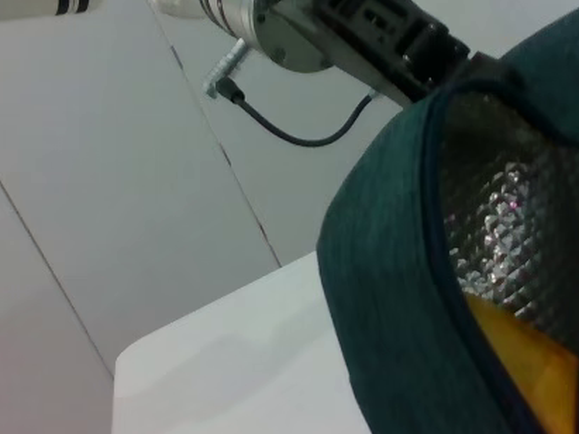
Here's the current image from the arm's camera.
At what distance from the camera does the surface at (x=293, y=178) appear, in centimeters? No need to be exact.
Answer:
149 centimeters.
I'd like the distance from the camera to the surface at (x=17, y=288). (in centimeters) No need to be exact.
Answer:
Depth: 149 centimeters.
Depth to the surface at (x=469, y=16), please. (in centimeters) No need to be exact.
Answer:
It's 110 centimeters away.
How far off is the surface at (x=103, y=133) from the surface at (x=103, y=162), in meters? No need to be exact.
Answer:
roughly 0.05 meters
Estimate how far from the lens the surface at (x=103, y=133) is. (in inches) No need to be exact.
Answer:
The surface at (x=103, y=133) sits about 56 inches away.
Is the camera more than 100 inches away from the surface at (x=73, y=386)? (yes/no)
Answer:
no
